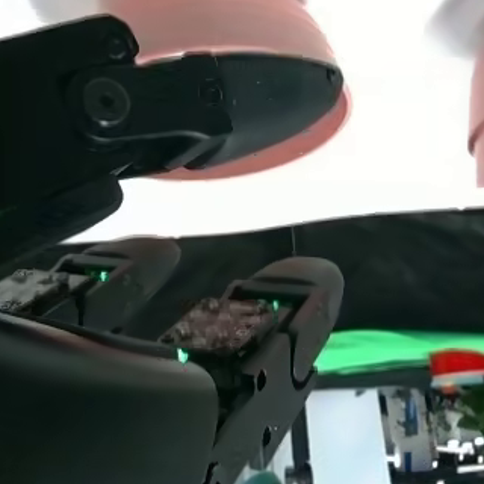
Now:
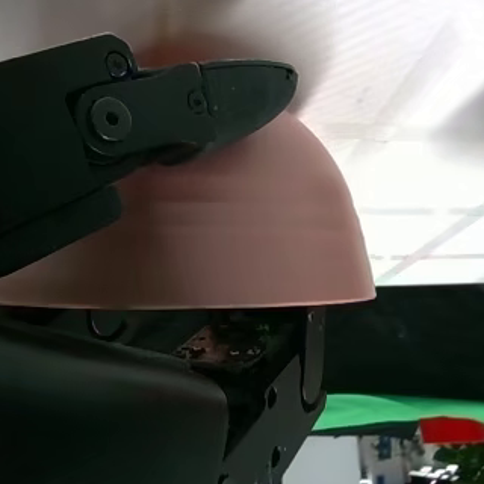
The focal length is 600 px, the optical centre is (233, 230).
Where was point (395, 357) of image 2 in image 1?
[404, 299]
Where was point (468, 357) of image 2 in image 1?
[471, 296]
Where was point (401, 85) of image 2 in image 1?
[366, 17]
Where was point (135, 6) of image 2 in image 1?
out of view
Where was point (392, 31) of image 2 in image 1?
out of view
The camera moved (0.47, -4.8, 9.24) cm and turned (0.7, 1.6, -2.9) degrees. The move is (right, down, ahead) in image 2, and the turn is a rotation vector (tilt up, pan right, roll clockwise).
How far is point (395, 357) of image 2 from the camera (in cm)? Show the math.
Same point in image 1: (404, 299)
Lens distortion: small
Corrected for the turn = (404, 299) rotated by (-0.7, -1.6, 2.9) degrees = (382, 314)
Disparity in y = 314 - 357 = -43 px
Pixels from centre = 314 - 230 = 84 px
Depth = (focal length · move down - pixels from centre · move ahead) / disparity = (600 · (-4.8) - 84 · 9.24) / (-43) = (-2880 - 776.16) / (-43) = -3656.16 / (-43) = 85.0 cm
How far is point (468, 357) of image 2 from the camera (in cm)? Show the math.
Same point in image 1: (471, 296)
Lens distortion: small
Corrected for the turn = (471, 296) rotated by (-0.7, -1.6, 2.9) degrees = (448, 314)
Disparity in y = 314 - 357 = -43 px
Pixels from centre = 314 - 230 = 84 px
Depth = (focal length · move down - pixels from centre · move ahead) / disparity = (600 · (-4.8) - 84 · 9.24) / (-43) = (-2880 - 776.16) / (-43) = -3656.16 / (-43) = 85.0 cm
